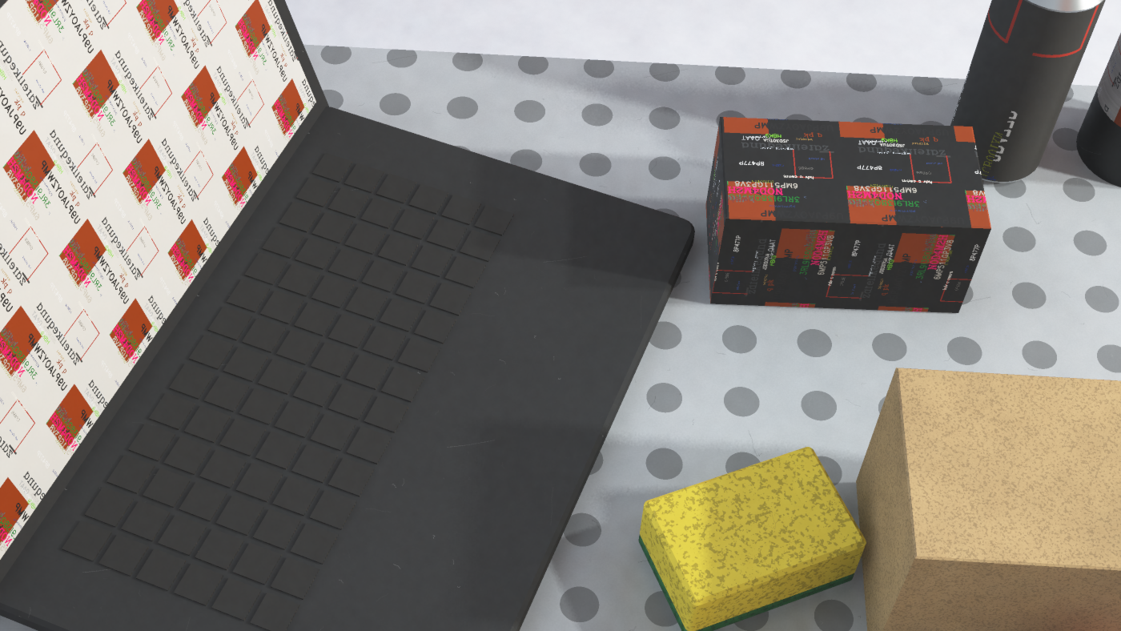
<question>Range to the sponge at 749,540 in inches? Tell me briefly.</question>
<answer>The depth of the sponge at 749,540 is 27.5 inches.</answer>
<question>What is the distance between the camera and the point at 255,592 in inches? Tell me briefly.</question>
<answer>The point at 255,592 appears at a camera distance of 27.6 inches.</answer>
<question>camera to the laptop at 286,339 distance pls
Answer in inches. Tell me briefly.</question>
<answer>The distance from the camera to the laptop at 286,339 is 30.9 inches.</answer>
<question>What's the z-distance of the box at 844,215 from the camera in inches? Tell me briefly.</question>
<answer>The box at 844,215 is at a depth of 30.3 inches.</answer>
